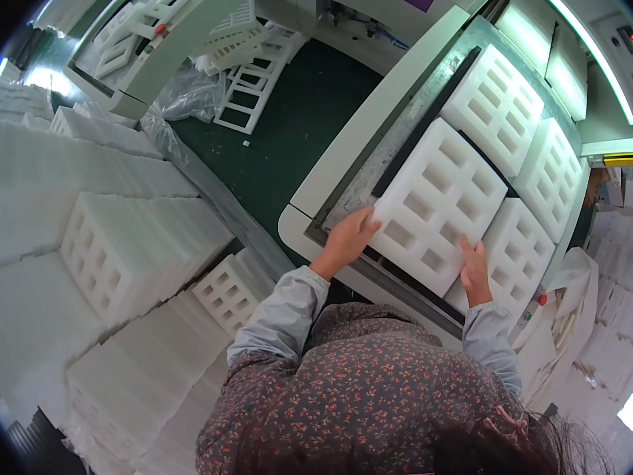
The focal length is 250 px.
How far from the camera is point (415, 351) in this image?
0.711 feet

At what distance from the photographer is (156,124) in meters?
1.151

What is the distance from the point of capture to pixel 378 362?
8.16 inches

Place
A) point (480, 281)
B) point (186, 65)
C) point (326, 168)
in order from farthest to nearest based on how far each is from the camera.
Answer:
point (186, 65), point (326, 168), point (480, 281)

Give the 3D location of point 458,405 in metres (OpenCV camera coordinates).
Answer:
(0.135, 0.163, 0.164)

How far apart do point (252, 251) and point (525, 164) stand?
1.210 metres

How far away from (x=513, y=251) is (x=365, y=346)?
0.488 m

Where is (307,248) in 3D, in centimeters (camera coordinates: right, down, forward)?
(-1.7, 2.2, 49.5)

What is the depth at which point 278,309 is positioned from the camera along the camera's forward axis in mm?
371

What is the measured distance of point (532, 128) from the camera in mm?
403

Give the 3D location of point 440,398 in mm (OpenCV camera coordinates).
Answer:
(119, 156, 175)

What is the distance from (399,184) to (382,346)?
1.083 feet

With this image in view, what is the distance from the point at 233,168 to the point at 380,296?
1127mm

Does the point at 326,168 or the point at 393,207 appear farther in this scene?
the point at 326,168

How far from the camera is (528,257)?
453 mm

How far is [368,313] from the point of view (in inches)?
17.69

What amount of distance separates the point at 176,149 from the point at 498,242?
1.492 metres

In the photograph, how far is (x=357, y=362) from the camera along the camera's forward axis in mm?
209

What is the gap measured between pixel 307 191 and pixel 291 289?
208 millimetres

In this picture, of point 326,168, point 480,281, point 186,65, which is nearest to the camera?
point 480,281

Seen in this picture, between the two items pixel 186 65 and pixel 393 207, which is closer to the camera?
pixel 393 207

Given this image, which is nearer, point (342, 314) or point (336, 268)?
point (336, 268)

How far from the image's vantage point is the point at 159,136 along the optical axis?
116.1 centimetres
